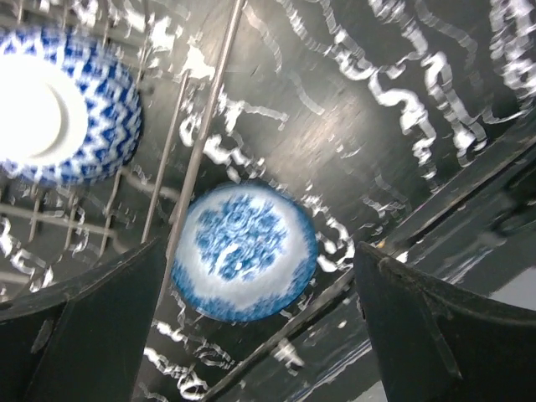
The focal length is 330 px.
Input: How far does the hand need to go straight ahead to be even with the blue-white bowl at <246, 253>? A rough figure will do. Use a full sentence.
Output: Along the gripper's pointing direction, the blue-white bowl at <246, 253> lies ahead of the fingertips by 8 cm.
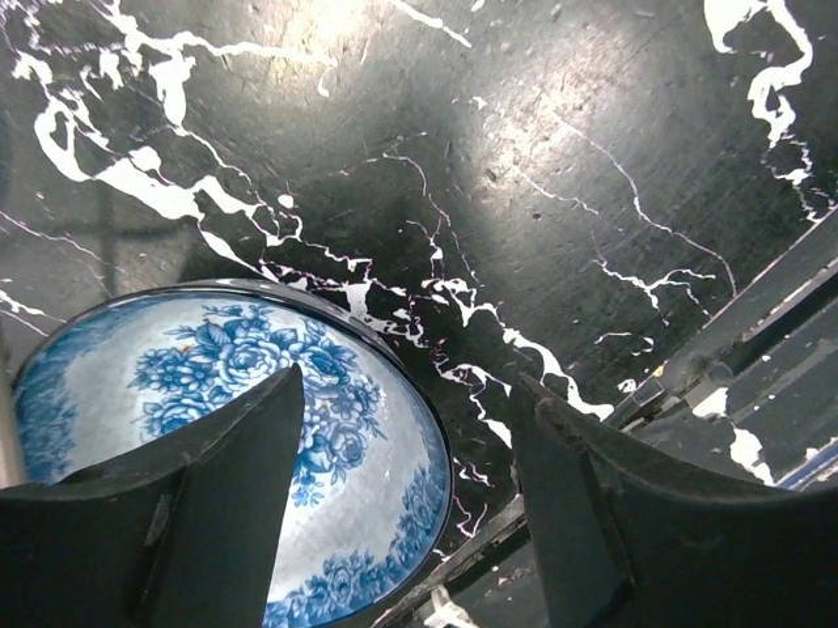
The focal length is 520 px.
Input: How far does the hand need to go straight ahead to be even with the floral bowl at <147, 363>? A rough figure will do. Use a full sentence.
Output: Along the gripper's pointing direction, the floral bowl at <147, 363> lies ahead of the fingertips by 1 cm.
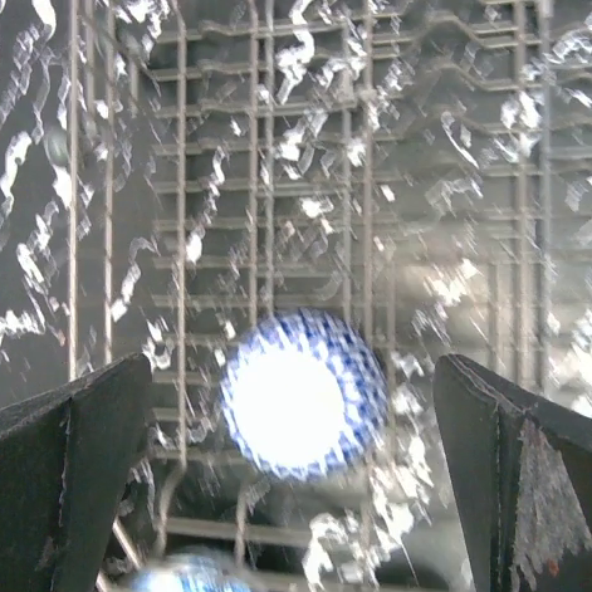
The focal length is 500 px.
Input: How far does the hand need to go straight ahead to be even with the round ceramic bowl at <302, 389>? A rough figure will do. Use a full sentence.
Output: Along the gripper's pointing direction, the round ceramic bowl at <302, 389> lies ahead of the fingertips by 7 cm.
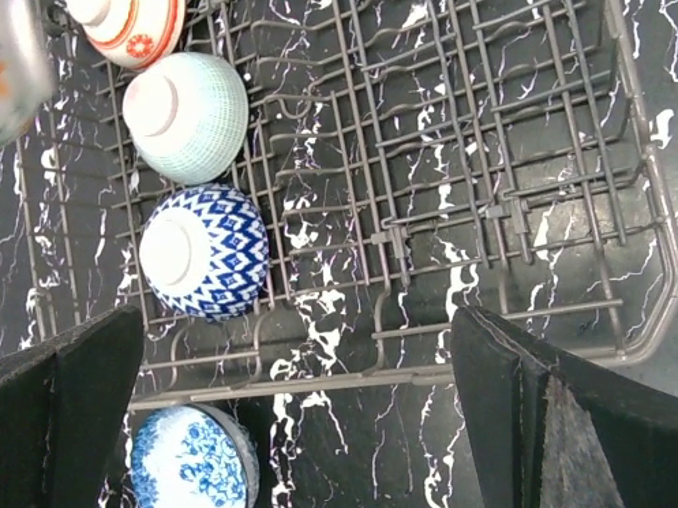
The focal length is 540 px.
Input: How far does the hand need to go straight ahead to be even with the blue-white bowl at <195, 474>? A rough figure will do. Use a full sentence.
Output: Along the gripper's pointing direction, the blue-white bowl at <195, 474> lies ahead of the fingertips by 7 cm.
